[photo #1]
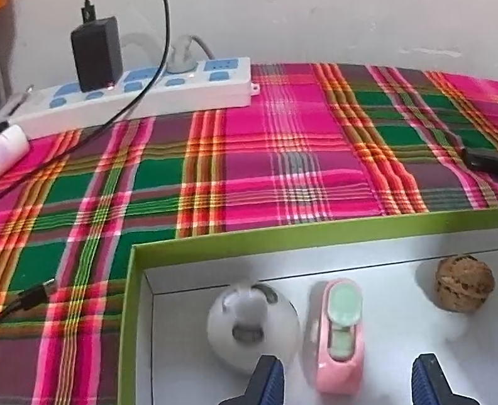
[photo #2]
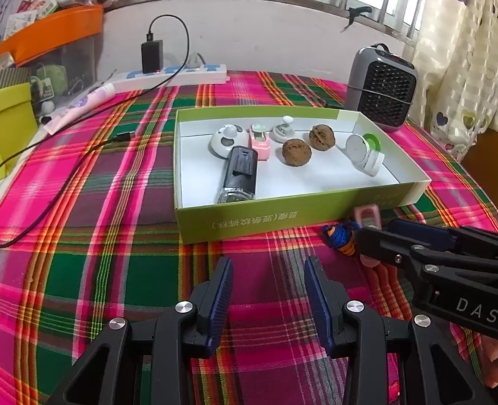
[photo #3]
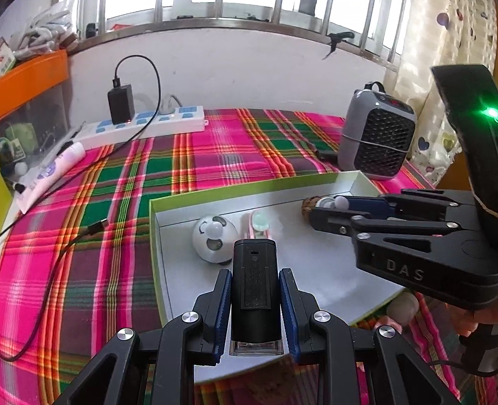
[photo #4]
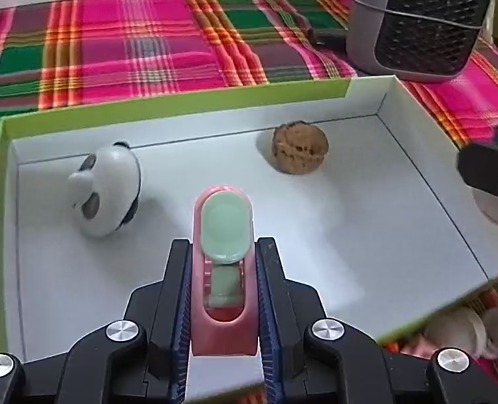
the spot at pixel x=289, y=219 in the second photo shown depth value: 15.9 cm.
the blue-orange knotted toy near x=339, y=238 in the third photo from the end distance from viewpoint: 15.1 cm.
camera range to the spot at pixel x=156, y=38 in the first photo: 48.1 cm.
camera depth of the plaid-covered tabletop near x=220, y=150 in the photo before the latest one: 31.5 cm.
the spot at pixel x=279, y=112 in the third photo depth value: 47.4 cm.
